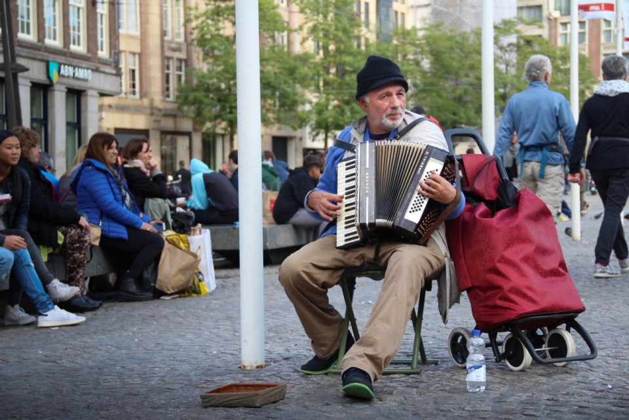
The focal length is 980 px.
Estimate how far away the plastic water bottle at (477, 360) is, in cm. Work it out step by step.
Edge pixels: (475, 329), (476, 392)
Actual span ≈ 30.0 cm
Apparent span = √((476 - 475)² + (392 - 329)²) = 63 px
Depth = focal length × actual span / apparent span = 980 × 30.0 / 63 = 466.7 cm
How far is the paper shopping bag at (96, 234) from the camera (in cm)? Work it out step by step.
Edge pixels: (95, 225), (95, 245)
Actual span ≈ 19.5 cm
Apparent span = 245 - 225 = 20 px
Depth = focal length × actual span / apparent span = 980 × 19.5 / 20 = 955.5 cm
